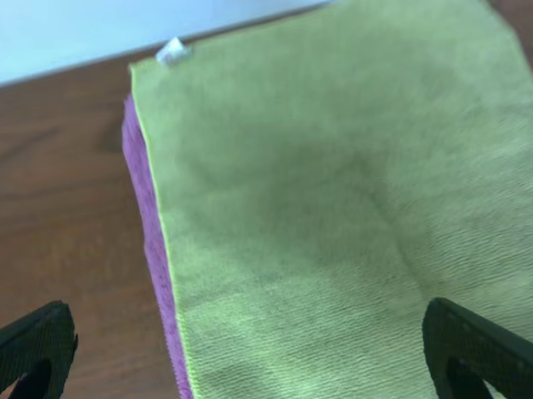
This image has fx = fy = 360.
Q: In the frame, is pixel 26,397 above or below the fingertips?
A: below
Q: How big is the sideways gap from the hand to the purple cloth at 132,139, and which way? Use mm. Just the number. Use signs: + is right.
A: -91
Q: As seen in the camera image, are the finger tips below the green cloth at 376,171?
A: yes
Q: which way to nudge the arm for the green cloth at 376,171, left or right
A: right
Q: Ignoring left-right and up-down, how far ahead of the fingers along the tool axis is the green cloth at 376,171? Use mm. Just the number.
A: 155
